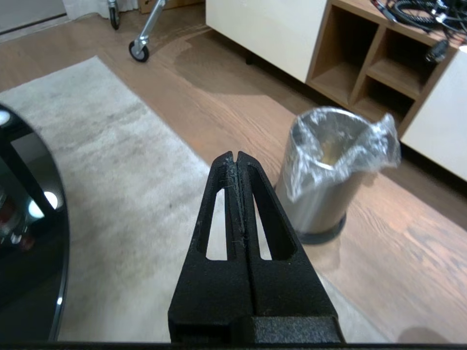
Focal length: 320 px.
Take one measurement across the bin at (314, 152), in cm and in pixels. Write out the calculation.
True span ≈ 19.8 cm
Edge pixels: (289, 131), (358, 189)
Apparent span = √((358 - 289)² + (189 - 131)²) = 90 px
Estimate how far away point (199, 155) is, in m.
1.099
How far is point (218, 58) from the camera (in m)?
1.499
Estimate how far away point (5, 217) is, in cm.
38.1
